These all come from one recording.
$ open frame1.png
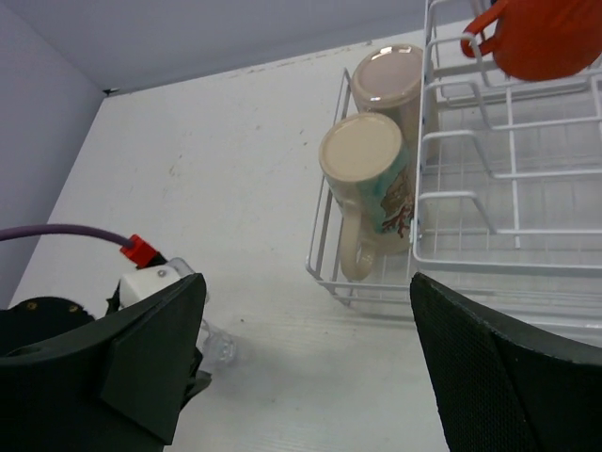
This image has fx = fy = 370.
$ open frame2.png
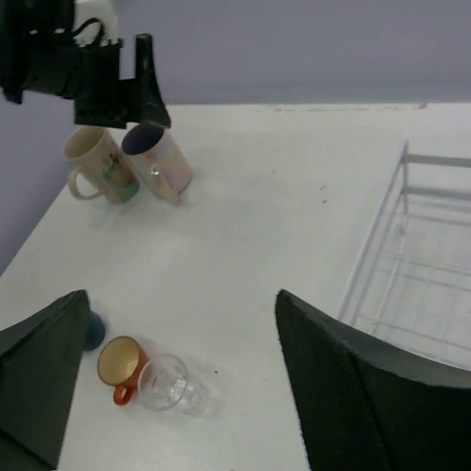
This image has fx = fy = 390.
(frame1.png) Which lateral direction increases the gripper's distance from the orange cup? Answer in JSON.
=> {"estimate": "left"}
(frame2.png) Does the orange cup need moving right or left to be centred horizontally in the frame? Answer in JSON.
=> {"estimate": "right"}
